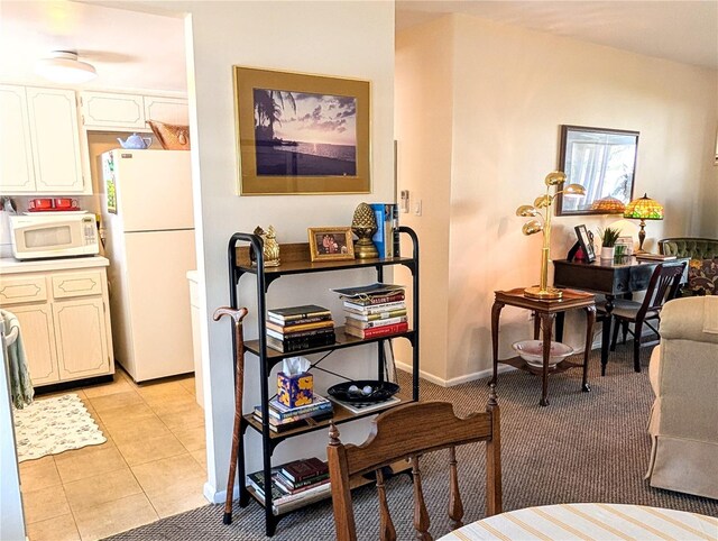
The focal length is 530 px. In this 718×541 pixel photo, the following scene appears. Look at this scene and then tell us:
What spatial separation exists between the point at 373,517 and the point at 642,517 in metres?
1.41

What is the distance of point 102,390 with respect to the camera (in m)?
3.92

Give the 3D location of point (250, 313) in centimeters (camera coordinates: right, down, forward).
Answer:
(-49, 20, 241)

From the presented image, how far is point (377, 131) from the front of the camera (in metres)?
2.64

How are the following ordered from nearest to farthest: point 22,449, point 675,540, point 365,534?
1. point 675,540
2. point 365,534
3. point 22,449

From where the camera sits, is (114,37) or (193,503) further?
(114,37)

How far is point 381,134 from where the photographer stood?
2.66 meters

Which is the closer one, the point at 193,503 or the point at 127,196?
the point at 193,503

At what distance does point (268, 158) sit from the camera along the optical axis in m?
2.37

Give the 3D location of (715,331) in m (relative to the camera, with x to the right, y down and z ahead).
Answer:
(1.50, 0.26, 2.22)

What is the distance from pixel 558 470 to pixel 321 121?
2.07 m

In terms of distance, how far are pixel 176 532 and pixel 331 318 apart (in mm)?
1112

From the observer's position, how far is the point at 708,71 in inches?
199

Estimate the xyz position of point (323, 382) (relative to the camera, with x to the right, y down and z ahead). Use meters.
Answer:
(-0.18, 0.56, 2.65)

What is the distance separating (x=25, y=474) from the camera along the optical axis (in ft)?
8.91

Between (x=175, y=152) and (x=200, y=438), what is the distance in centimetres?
206

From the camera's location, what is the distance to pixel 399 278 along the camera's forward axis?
13.8 ft

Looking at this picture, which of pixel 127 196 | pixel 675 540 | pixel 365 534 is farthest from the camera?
pixel 127 196

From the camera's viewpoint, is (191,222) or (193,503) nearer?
(193,503)

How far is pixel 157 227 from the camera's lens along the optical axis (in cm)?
392

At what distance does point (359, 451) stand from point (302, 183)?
1.58 metres

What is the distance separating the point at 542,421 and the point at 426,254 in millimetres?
1356

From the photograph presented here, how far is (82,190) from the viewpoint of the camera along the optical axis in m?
4.20
